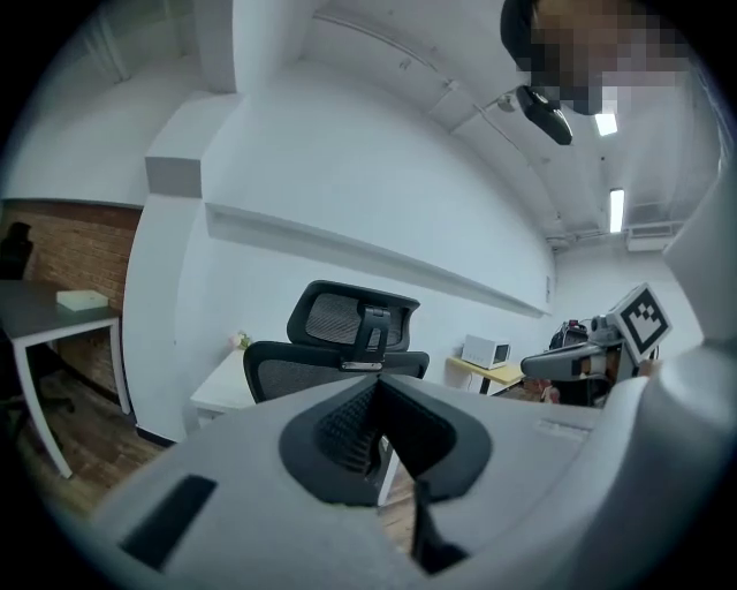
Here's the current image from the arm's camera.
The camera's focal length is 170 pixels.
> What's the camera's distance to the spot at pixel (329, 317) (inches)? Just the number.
14.4
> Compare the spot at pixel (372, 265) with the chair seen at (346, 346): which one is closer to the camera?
chair seen at (346, 346)
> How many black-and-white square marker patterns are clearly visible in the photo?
There is one black-and-white square marker pattern clearly visible.
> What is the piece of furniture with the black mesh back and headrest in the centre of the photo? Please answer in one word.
Chair
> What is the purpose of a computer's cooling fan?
A cooling fan moves air through the computer to prevent its components from overheating.
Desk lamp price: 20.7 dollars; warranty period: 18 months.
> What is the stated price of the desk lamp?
The stated price of the desk lamp is 20.7 dollars.
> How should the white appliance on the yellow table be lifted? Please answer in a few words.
With both hands, supporting its base.
